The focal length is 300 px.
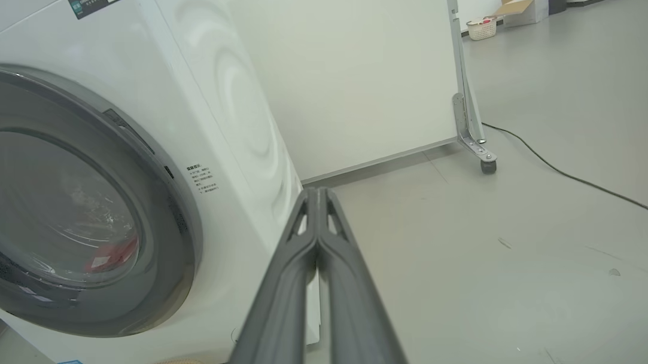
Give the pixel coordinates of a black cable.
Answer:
(593, 185)

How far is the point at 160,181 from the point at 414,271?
557 mm

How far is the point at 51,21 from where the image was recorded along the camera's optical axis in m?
0.309

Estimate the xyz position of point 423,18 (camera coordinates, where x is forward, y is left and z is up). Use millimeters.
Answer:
(808, -265, 438)

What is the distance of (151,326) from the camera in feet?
1.474

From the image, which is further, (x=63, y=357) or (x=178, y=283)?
(x=63, y=357)

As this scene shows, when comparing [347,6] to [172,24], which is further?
[347,6]

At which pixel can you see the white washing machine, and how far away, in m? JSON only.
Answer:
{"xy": [210, 75], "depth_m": 0.434}

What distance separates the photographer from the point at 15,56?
31.4cm

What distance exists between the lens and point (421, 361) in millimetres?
493

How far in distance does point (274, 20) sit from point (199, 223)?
0.646 m

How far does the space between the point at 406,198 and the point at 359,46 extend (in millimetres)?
466

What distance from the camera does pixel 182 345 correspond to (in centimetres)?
54.1

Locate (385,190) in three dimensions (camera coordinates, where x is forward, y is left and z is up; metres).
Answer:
(0.996, -0.204, -0.031)

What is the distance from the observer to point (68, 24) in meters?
0.313

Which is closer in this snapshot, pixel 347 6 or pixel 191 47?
pixel 191 47

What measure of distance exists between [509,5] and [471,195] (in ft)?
7.654

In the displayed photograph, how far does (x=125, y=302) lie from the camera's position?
0.433 metres

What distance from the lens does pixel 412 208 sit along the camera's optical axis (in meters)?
0.867
